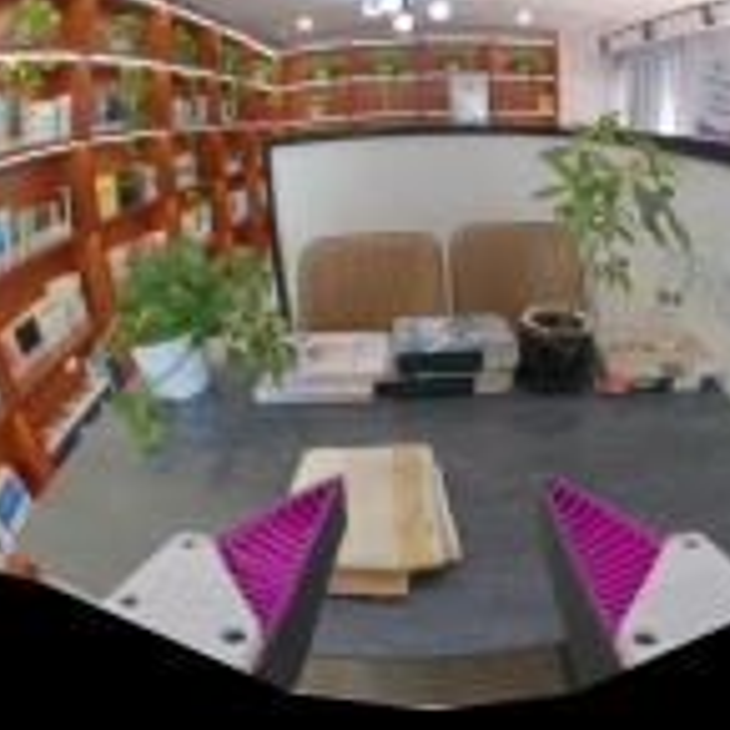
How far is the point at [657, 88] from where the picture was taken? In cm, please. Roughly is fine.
~268cm
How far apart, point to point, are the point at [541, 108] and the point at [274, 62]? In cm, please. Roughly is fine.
~304cm
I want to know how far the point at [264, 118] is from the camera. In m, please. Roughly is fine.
~4.13m
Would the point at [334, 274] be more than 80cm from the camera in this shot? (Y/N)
Y
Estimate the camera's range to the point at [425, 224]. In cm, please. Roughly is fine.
~168cm
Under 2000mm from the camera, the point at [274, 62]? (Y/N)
N
